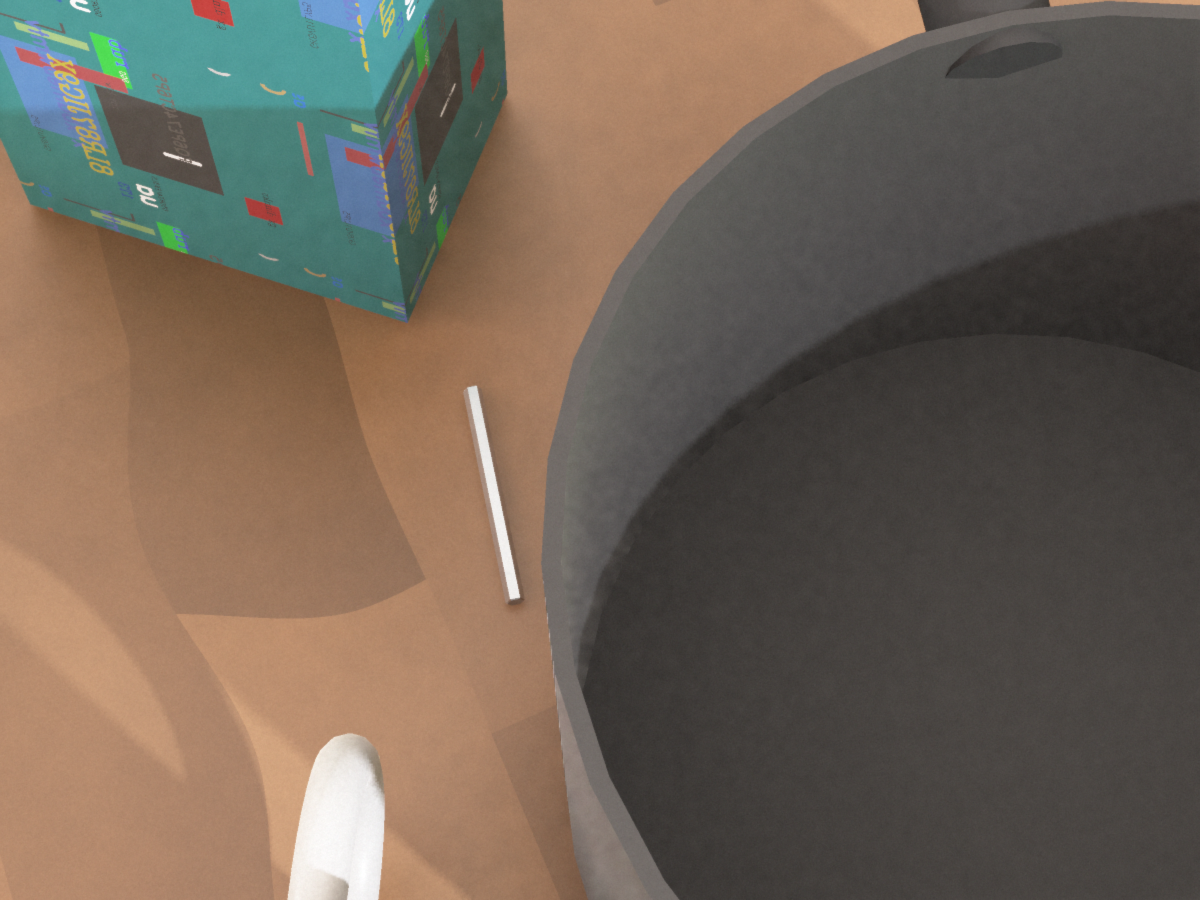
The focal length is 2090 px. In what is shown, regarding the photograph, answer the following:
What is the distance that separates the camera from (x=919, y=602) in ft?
1.414

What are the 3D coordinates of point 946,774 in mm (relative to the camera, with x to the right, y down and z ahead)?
(69, 64, 416)

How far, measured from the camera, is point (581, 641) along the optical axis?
40.0 centimetres

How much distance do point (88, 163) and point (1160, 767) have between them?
25.4 centimetres

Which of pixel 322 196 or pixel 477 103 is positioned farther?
pixel 477 103

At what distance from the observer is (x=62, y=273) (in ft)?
1.527

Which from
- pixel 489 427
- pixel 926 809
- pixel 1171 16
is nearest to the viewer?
pixel 1171 16

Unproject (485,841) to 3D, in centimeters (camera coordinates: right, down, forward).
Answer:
(-2.3, 7.7, 41.3)

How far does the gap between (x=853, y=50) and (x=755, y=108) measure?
0.094ft

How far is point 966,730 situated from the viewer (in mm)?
420

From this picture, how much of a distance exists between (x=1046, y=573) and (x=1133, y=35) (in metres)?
0.121

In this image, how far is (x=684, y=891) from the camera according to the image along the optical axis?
1.331 feet

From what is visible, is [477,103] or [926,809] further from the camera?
[477,103]

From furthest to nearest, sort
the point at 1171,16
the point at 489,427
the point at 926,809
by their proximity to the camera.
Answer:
the point at 489,427
the point at 926,809
the point at 1171,16

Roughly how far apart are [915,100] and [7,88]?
0.186 metres

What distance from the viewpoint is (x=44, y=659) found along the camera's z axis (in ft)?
1.405

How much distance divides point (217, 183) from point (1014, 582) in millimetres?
184

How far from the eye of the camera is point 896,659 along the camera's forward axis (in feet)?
1.397

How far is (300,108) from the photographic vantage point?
1.290 feet

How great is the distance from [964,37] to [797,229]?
0.165ft

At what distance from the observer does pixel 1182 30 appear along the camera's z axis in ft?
1.182

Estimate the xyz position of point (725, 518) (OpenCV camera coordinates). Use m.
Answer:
(0.026, 0.014, 0.438)

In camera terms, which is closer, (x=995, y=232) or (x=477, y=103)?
(x=995, y=232)
